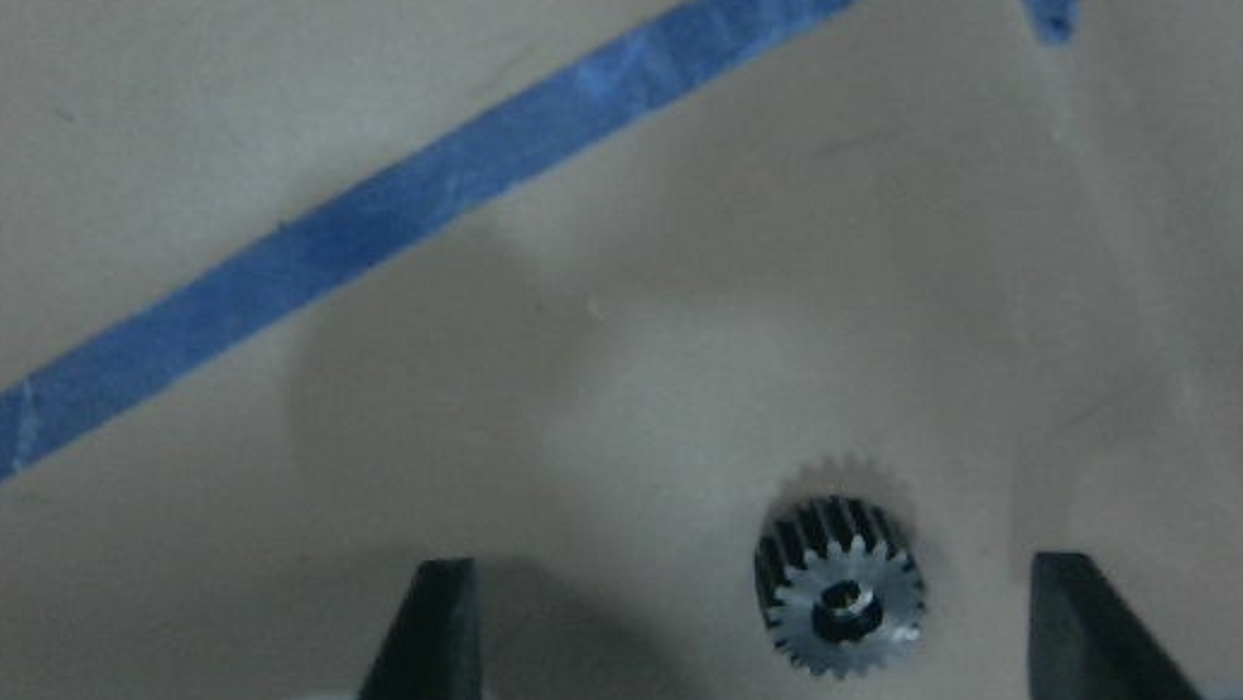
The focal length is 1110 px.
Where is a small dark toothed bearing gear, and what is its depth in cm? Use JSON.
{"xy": [840, 585], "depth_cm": 15.0}
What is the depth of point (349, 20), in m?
0.132
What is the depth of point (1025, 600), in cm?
16.1
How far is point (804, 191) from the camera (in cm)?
14.2
